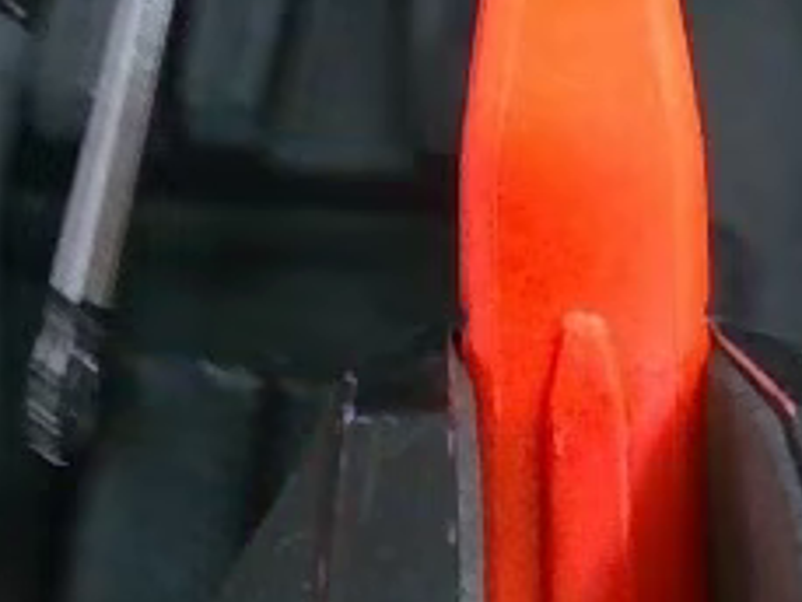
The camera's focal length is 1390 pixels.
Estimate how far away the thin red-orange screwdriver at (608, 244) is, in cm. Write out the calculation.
Physical size ~ 1.6 cm
Edge pixels: (461, 248), (709, 242)
Size in pixels = sqrt((709 - 461)**2 + (248 - 242)**2) = 248 px
Distance = focal length * physical size / size in pixels = 1390 * 1.6 / 248 = 9.0 cm
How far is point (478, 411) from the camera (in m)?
0.087
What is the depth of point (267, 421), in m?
0.128
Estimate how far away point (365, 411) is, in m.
0.082
